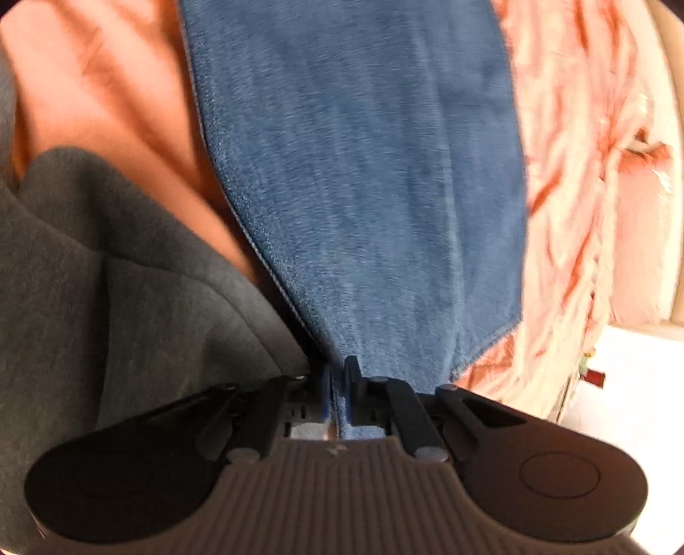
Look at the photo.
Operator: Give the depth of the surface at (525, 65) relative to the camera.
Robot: Relative to the camera, the surface at (525, 65) sits at a depth of 31 centimetres.
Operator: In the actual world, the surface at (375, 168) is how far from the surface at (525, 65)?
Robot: The direct distance between the surface at (375, 168) and the surface at (525, 65) works out to 35 centimetres.
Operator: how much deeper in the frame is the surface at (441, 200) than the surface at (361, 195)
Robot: In this image, the surface at (441, 200) is behind the surface at (361, 195) by roughly 4 centimetres.
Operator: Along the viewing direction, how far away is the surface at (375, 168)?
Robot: The distance between the lens and the surface at (375, 168) is 20 centimetres.
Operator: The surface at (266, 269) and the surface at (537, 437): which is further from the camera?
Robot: Out of the surface at (266, 269) and the surface at (537, 437), the one further from the camera is the surface at (266, 269).
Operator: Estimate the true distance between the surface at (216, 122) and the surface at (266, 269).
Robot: Going straight from the surface at (216, 122) to the surface at (266, 269) covers 8 centimetres.
